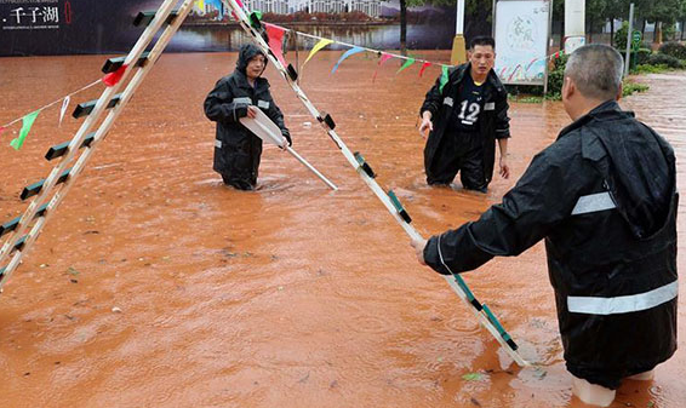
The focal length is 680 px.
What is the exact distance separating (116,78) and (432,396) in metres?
2.21

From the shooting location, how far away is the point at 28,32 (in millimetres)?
26943

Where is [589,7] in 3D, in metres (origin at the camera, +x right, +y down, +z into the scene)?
(11.87, -9.45, 32.81)

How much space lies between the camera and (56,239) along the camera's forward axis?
5.49 meters

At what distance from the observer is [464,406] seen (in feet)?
10.4

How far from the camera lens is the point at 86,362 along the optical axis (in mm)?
3551

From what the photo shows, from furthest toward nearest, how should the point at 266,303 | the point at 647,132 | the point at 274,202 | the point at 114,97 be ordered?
the point at 274,202, the point at 266,303, the point at 114,97, the point at 647,132

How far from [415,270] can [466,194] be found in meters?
2.28

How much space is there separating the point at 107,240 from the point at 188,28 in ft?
84.6

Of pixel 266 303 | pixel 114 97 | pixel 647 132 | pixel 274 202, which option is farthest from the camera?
pixel 274 202

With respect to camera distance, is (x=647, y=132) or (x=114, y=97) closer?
(x=647, y=132)

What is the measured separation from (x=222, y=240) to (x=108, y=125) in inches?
76.9

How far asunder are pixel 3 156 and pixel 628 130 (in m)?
7.90

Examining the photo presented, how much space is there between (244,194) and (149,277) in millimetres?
2270

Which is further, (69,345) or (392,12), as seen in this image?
(392,12)

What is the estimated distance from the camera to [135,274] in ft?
15.6

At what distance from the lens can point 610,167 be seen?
2739 millimetres

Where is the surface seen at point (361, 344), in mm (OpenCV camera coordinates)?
(103, 771, 3760)

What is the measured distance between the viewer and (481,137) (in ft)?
22.2

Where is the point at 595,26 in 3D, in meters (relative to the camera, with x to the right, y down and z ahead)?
(18.04, -12.72, 48.65)

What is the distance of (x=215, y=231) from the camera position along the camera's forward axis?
5.70 m

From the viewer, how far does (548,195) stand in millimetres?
2725

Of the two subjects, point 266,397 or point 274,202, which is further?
point 274,202
